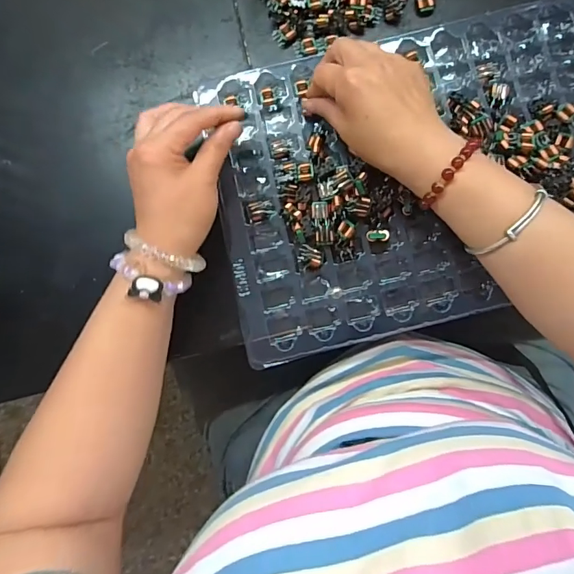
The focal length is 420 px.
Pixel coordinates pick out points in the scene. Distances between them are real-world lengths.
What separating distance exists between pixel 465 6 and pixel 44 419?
455 mm

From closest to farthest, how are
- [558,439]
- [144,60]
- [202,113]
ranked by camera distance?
[202,113]
[558,439]
[144,60]

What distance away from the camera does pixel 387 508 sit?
0.206 metres

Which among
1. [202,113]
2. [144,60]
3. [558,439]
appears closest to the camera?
[202,113]

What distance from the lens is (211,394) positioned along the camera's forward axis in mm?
512

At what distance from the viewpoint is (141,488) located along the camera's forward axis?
3.685ft

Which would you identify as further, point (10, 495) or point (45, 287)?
point (45, 287)

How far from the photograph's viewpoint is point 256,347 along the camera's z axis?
346 millimetres

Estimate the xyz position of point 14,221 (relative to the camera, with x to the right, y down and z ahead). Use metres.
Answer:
(-0.231, -0.062, 0.386)

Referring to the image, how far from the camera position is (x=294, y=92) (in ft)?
1.110

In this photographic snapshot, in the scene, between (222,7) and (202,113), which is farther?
(222,7)

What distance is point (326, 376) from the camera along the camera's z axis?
0.410 metres

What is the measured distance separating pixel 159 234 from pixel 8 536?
0.633 ft

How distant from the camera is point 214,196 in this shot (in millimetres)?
304

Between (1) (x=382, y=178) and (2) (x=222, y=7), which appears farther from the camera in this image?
(2) (x=222, y=7)

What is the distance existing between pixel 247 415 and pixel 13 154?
335 mm

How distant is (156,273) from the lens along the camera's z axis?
29.4 centimetres

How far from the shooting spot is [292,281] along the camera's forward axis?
1.106ft

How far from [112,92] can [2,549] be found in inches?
12.98

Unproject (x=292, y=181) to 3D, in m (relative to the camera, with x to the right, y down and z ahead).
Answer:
(0.006, -0.087, 0.331)

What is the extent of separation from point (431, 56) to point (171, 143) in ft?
0.733

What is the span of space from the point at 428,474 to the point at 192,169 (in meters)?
0.228

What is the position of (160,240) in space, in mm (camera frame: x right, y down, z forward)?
(-82, -34, 290)
